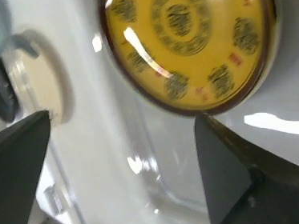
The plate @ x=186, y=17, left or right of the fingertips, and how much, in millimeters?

44 mm to the right

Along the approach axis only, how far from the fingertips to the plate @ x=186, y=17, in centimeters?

10 cm

